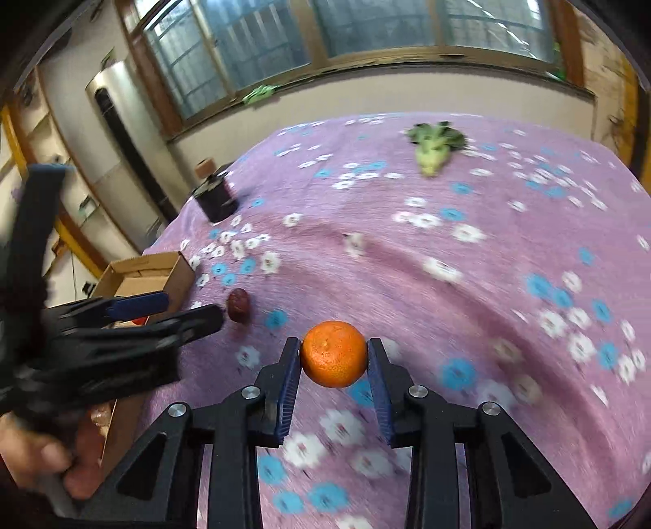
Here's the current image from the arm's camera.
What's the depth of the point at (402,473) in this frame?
0.105 meters
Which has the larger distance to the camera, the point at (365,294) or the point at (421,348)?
The point at (365,294)
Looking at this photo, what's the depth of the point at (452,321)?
0.153 meters
